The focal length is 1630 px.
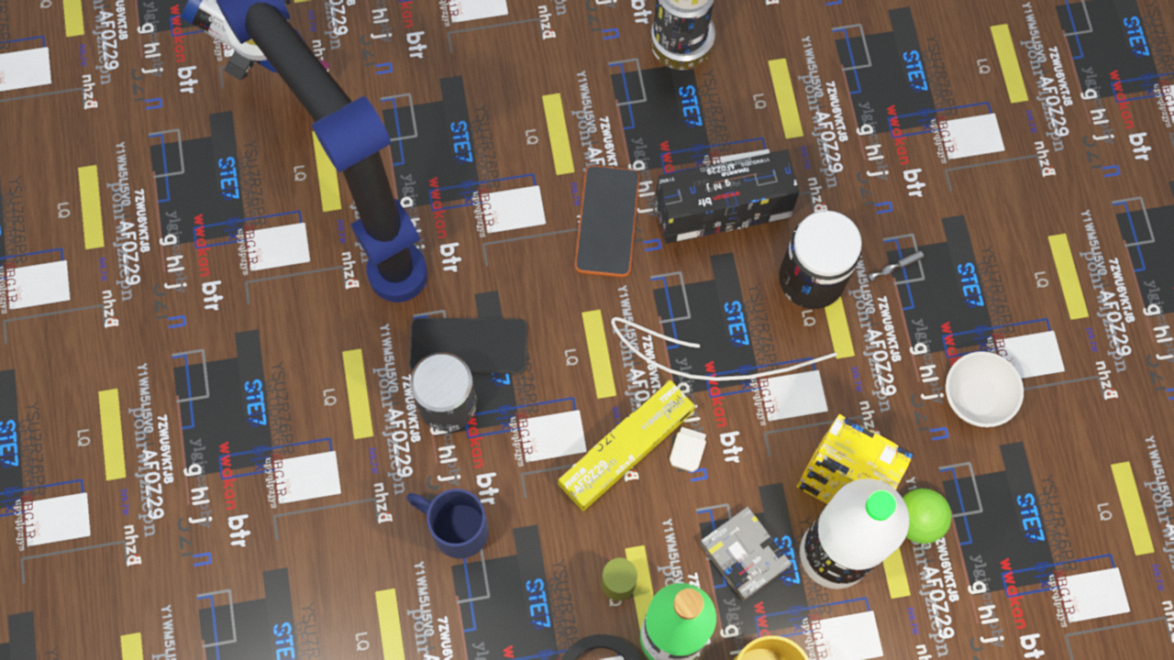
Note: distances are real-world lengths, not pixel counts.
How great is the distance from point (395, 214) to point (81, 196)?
50.4cm

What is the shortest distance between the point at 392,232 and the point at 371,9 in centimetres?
44.9

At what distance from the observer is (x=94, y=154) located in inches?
84.82

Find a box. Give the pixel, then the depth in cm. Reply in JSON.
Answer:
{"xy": [852, 460], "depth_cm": 188.0}

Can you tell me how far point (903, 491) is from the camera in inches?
80.03

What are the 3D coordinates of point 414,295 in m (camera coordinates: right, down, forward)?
(-0.222, -0.044, 2.091)

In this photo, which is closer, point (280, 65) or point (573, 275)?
point (280, 65)

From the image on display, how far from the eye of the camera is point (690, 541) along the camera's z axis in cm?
201.1

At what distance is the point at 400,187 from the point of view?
2146mm

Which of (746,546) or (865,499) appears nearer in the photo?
(865,499)

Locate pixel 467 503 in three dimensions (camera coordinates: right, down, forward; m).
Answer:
(-0.147, 0.214, 2.002)

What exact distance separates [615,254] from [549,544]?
0.39 metres

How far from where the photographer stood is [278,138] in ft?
7.10

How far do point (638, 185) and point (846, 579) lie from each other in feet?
1.91

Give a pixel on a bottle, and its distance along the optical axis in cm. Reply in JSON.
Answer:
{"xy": [854, 533], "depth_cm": 175.6}

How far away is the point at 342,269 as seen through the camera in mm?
2111

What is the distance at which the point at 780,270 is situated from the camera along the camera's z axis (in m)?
2.09

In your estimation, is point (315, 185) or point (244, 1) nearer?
point (244, 1)

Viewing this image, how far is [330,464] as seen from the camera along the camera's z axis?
6.676 feet
